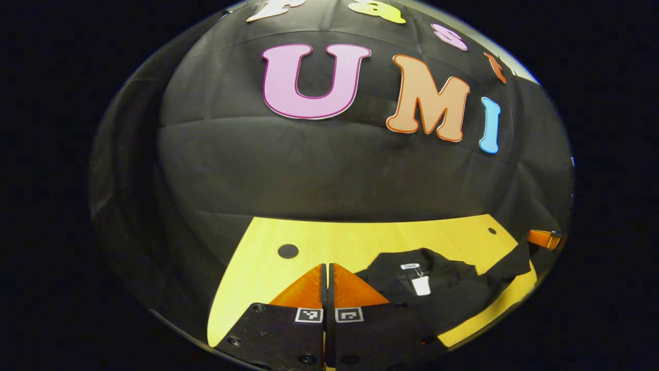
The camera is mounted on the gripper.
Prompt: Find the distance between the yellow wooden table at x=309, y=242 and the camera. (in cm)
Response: 38.6 centimetres

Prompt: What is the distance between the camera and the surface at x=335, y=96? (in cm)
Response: 37.3 centimetres

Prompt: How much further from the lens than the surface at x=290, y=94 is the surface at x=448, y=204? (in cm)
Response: 16.2 centimetres

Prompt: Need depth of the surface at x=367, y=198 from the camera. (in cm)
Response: 50.0 centimetres

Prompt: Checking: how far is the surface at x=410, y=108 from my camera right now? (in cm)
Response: 37.6 centimetres

